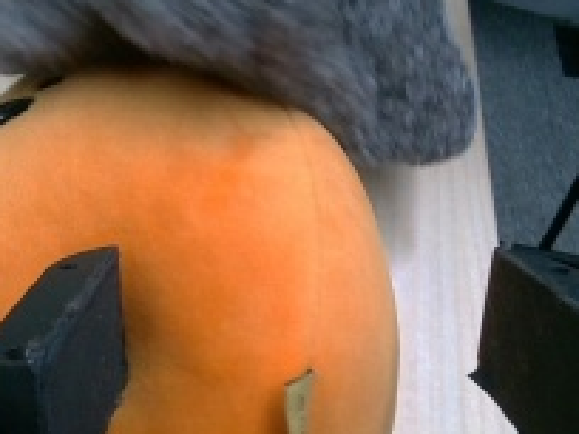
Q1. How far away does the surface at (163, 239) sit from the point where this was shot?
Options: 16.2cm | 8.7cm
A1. 8.7cm

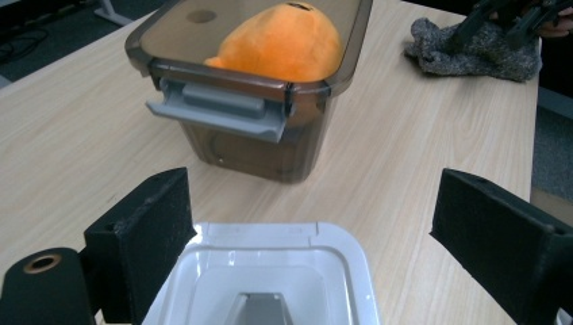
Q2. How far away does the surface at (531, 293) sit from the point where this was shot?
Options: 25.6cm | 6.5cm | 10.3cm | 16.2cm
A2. 6.5cm

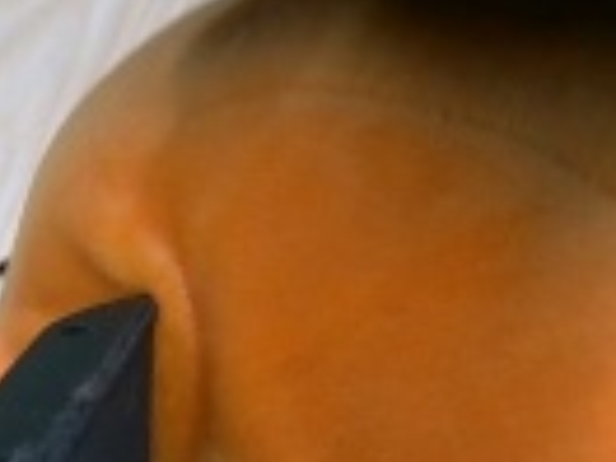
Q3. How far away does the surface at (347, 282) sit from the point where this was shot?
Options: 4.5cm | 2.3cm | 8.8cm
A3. 8.8cm

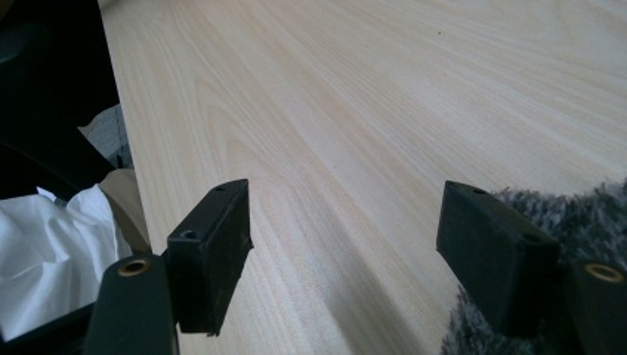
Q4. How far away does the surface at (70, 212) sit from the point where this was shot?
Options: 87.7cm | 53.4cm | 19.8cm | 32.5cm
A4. 32.5cm

